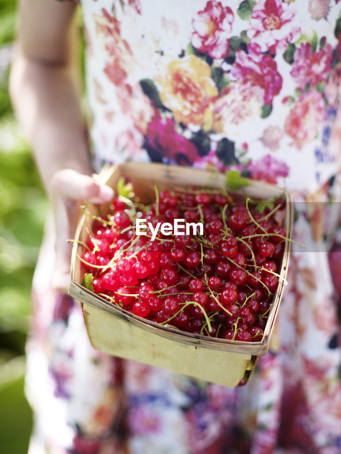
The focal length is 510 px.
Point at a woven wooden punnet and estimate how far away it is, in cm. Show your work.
Position in the image: (159, 337)
Edge pixels: (163, 165), (179, 371)
Apparent span = sqrt((179 - 163)^2 + (371 - 165)^2) = 207 px
True span: about 14.5 cm
Distance = focal length * true span / apparent span = 510 * 14.5 / 207 = 35.7 cm
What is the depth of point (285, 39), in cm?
36.1
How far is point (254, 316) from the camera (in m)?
0.343
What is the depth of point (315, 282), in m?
0.443
